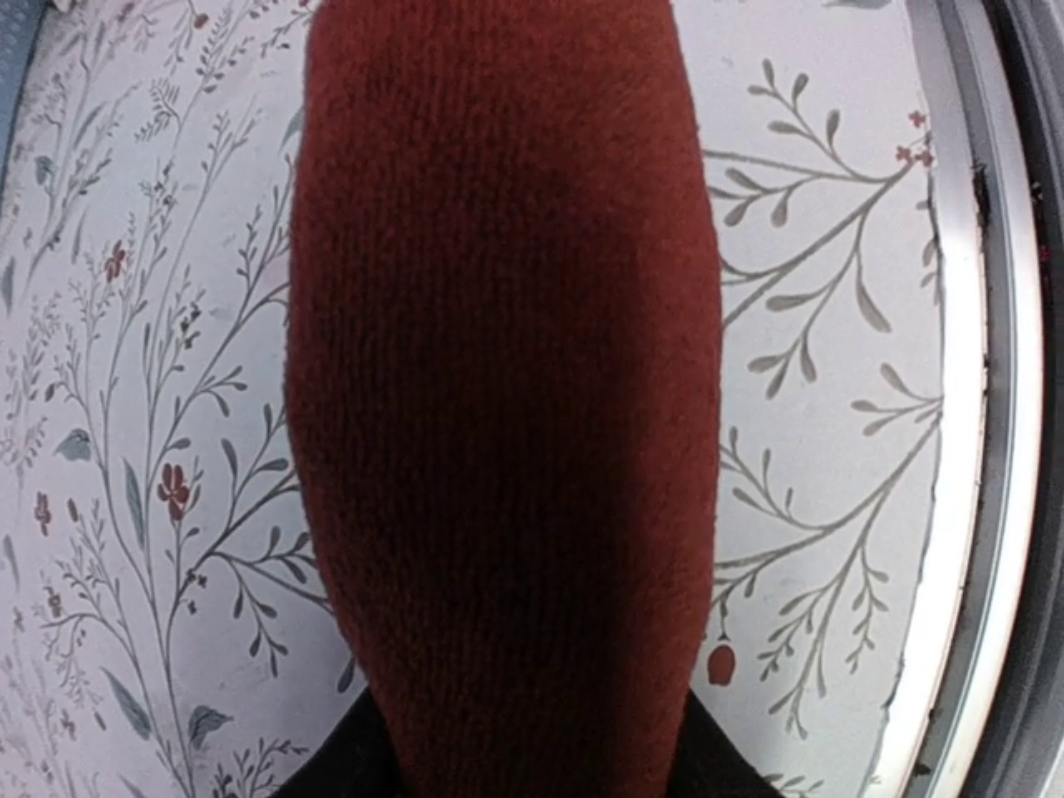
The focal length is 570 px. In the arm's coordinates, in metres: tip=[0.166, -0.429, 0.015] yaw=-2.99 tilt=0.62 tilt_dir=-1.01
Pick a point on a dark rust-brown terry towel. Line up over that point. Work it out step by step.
Dark rust-brown terry towel: at (504, 389)
Spot straight below the gripper: (529, 677)
Gap right in the picture ≈ 0.011 m (as if seen from straight overhead; perspective puts the point's pixel left of the landing spot)
Gap up in the picture ≈ 0.047 m
Picture right, in the arm's axes = (cos(yaw), sin(yaw)) = (cos(-2.99), sin(-2.99)) = (-0.989, -0.151)
Picture up, in the arm's axes = (-sin(yaw), cos(yaw)) = (0.151, -0.989)
Move = gap right * picture right + gap up * picture up = 0.011 * (-0.989, -0.151) + 0.047 * (0.151, -0.989) = (-0.004, -0.048) m
Goal = tip + move = (0.166, -0.429) + (-0.004, -0.048) = (0.162, -0.477) m
Length of the move = sqrt((-0.004)^2 + (-0.048)^2) = 0.048 m
Lined up already (within 0.02 m)? 0.048 >= 0.02, so no
